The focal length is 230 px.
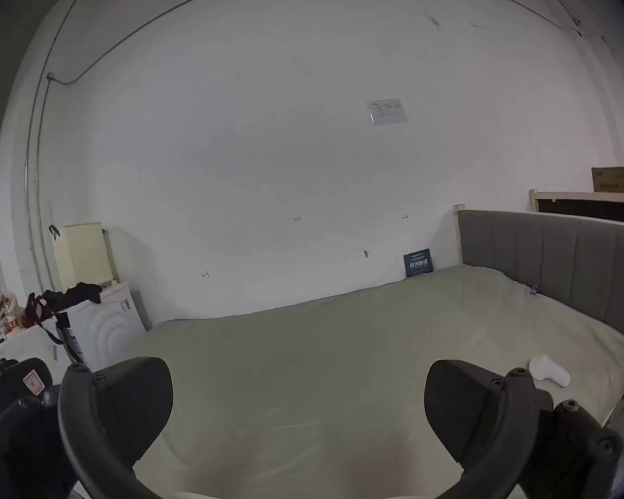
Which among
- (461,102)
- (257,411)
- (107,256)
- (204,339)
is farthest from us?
(107,256)

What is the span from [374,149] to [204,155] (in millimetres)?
1004

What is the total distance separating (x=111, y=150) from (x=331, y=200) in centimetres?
170.9

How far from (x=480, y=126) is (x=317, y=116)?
112.2 centimetres

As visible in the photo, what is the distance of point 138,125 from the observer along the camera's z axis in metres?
1.167

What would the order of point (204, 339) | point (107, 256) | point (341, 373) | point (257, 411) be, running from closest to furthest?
point (257, 411), point (341, 373), point (204, 339), point (107, 256)

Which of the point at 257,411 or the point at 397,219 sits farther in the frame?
the point at 397,219

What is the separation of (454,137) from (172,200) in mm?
1833

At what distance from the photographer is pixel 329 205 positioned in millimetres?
1239

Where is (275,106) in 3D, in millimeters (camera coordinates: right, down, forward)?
(-205, -837, 1158)

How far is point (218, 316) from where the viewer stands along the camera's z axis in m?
1.344

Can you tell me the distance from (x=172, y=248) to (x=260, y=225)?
61.8cm

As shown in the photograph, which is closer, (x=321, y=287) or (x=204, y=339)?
(x=204, y=339)

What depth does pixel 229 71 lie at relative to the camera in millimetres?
1117

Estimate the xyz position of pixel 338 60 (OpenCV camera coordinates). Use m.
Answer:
(0.181, -1.178, 1.101)

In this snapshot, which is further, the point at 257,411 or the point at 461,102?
the point at 461,102

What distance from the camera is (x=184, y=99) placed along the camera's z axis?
3.759ft

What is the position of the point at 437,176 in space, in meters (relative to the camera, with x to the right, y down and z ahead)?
(0.758, -0.434, 1.197)

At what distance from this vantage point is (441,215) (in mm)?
1231

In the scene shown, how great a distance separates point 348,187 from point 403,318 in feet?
2.447

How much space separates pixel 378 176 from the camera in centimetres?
121.0

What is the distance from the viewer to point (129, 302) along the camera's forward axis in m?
1.188

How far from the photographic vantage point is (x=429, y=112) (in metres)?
1.138
